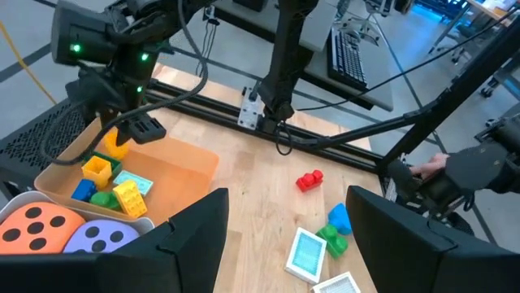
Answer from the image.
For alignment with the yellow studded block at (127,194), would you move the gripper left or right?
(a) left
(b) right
(a) left
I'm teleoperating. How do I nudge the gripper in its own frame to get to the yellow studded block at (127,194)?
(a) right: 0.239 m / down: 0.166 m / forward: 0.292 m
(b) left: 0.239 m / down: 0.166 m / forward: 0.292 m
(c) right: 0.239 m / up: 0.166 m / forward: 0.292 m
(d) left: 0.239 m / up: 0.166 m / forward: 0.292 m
(b) left: 0.239 m / down: 0.166 m / forward: 0.292 m
